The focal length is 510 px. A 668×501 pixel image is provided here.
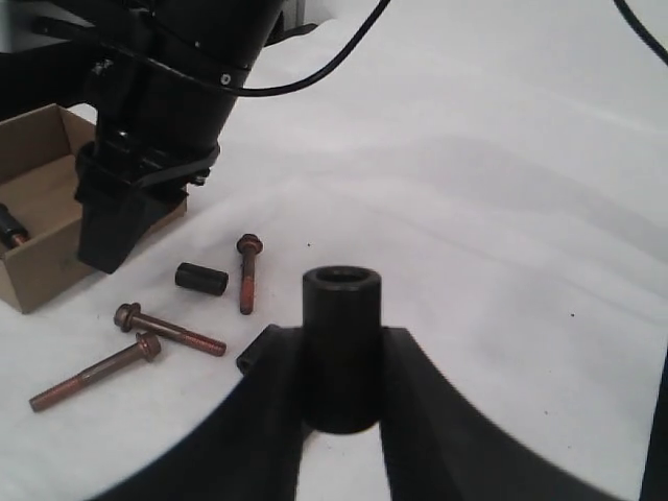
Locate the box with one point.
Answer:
[43,224]

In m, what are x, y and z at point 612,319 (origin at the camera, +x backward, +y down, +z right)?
(-0.405, 0.071, 0.216)

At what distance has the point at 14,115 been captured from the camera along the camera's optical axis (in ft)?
1.803

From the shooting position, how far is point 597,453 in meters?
0.311

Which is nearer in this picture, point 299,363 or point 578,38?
point 299,363

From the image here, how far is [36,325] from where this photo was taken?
13.16 inches

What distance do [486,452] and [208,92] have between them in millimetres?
209

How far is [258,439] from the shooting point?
0.239 ft

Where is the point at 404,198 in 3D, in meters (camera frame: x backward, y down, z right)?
(-0.505, -0.029, 0.068)

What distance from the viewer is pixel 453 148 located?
600mm

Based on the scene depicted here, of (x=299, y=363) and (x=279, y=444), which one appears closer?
(x=279, y=444)

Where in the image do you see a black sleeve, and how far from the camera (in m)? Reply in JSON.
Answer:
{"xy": [342, 309], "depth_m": 0.105}

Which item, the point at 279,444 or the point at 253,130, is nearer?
the point at 279,444

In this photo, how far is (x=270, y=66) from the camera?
0.725 metres

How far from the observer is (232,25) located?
0.735 ft

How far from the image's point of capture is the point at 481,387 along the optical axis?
1.109ft

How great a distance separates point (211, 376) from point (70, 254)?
128 mm

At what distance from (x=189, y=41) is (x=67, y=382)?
0.204 metres

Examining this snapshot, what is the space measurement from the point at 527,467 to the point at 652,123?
76.6 cm
